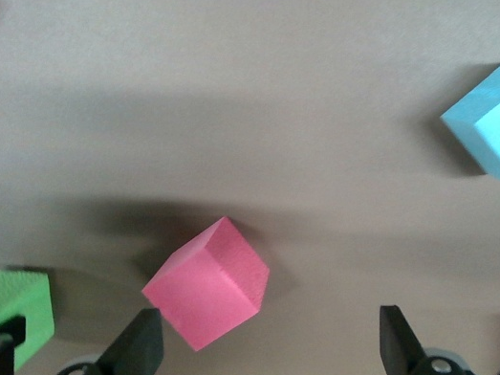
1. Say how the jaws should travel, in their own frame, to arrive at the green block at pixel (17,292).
8.3 inches left, 1.9 inches down, 5.0 inches forward.
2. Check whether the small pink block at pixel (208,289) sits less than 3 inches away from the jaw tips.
No.
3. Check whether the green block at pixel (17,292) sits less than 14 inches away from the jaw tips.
Yes.
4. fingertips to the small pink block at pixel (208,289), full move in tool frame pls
1.9 inches left, 1.1 inches down, 3.3 inches forward.
